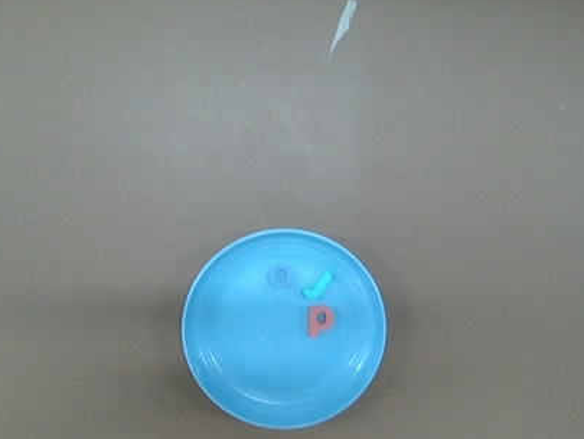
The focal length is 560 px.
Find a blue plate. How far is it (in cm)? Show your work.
Position in the image: (284, 314)
Edge pixels: (213, 400), (356, 257)
Size in the image = sqrt((356 - 213)^2 + (400 - 257)^2) = 202 px
Actual size ≈ 19.7 cm
Distance = focal length * actual size / size in the image = 560 * 19.7 / 202 = 54.6 cm
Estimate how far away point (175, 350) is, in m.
0.567
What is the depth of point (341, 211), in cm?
54.9
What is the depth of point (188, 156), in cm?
54.3
